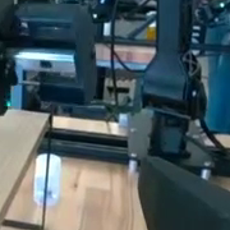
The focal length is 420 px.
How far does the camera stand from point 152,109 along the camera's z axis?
68.7 cm

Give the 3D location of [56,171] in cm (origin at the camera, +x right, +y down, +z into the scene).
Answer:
(-7.7, 7.4, 53.9)

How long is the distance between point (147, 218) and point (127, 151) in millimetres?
590

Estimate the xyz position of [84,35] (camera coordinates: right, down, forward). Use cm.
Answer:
(-1.6, -4.2, 21.9)

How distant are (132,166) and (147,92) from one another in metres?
0.118

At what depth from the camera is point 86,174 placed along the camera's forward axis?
637 mm

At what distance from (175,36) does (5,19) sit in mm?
438

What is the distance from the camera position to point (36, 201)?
21.39 inches

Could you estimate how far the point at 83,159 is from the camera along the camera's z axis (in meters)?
0.689

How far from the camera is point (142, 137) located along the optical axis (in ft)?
2.379

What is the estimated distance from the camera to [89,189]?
0.597 metres

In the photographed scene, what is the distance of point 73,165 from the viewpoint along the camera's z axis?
2.165ft

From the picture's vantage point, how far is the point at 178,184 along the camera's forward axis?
0.093 m

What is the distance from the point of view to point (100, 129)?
0.793 m

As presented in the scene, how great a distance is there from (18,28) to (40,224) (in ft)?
1.105

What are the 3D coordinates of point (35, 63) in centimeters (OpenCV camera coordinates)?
(-4.3, -2.8, 21.8)
